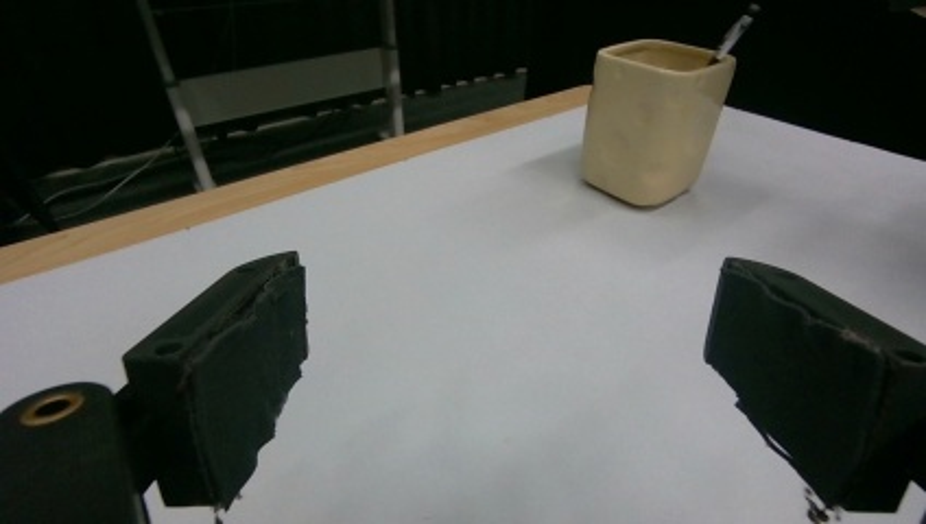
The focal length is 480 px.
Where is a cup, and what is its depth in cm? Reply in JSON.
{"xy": [654, 121], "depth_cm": 34.3}
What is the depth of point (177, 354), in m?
0.06
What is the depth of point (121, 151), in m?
1.85
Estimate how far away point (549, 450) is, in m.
0.22
